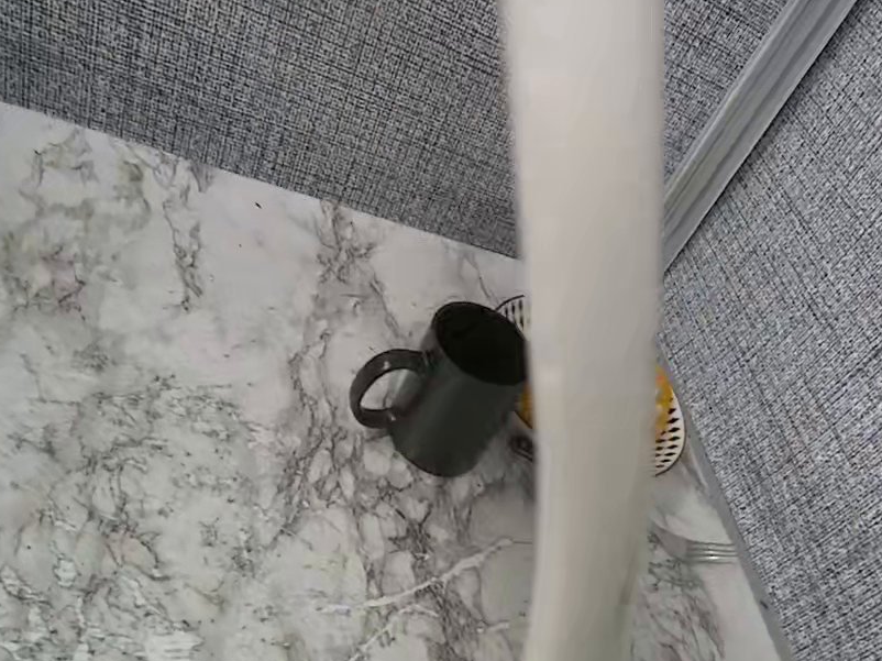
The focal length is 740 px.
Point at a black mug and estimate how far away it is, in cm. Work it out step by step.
Position in the image: (447, 411)
Opposite edges: (396, 447), (494, 310)
Size in pixels = sqrt((494 - 396)**2 + (447 - 310)**2) = 168 px
Actual size ~ 12.0 cm
Depth = focal length * actual size / size in pixels = 740 * 12.0 / 168 = 52.9 cm
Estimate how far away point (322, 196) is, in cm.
77.3
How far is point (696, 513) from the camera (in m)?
0.697
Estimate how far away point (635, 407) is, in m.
0.057
